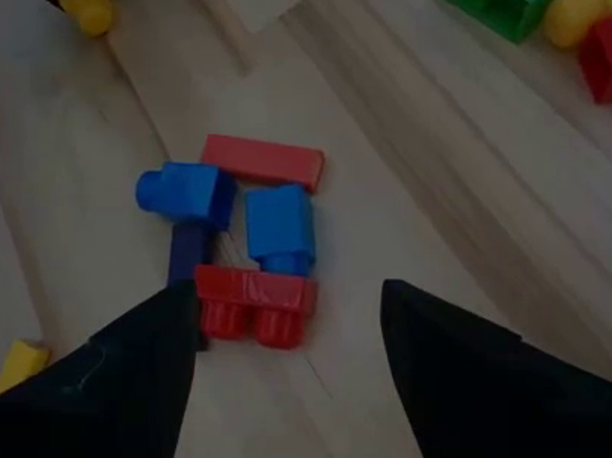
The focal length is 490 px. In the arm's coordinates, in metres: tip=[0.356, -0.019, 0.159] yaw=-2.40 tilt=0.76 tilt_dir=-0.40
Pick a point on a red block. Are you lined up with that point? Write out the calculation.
Red block: pixel (261, 161)
Spot straight below the gripper: (387, 344)
Gap right in the image ~ -0.063 m
Gap up in the image ~ 0.108 m
Image right, in the arm's axes = (cos(yaw), sin(yaw)) = (cos(-2.40), sin(-2.40)) = (-0.737, -0.675)
Image up, in the arm's axes = (-sin(yaw), cos(yaw)) = (0.675, -0.737)
Move = gap right * image right + gap up * image up = -0.063 * (-0.737, -0.675) + 0.108 * (0.675, -0.737) = (0.119, -0.037) m
Goal = tip + move = (0.356, -0.019) + (0.119, -0.037) = (0.475, -0.056) m
Distance to move = sqrt(0.119**2 + (-0.037)**2) = 0.125 m
Lined up (within 0.02 m)? 0.125 >= 0.02, so no
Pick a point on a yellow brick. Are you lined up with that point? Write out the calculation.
Yellow brick: pixel (26, 360)
Spot straight below the gripper: (387, 344)
Gap right in the image ~ -0.226 m
Gap up in the image ~ -0.006 m
Image right, in the arm's axes = (cos(yaw), sin(yaw)) = (cos(-2.40), sin(-2.40)) = (-0.737, -0.675)
Image up, in the arm's axes = (-sin(yaw), cos(yaw)) = (0.675, -0.737)
Move = gap right * image right + gap up * image up = -0.226 * (-0.737, -0.675) + (-0.006) * (0.675, -0.737) = (0.163, 0.157) m
Goal = tip + move = (0.356, -0.019) + (0.163, 0.157) = (0.519, 0.138) m
Distance to move = sqrt(0.163**2 + 0.157**2) = 0.226 m
Lined up (within 0.02 m)? 0.226 >= 0.02, so no
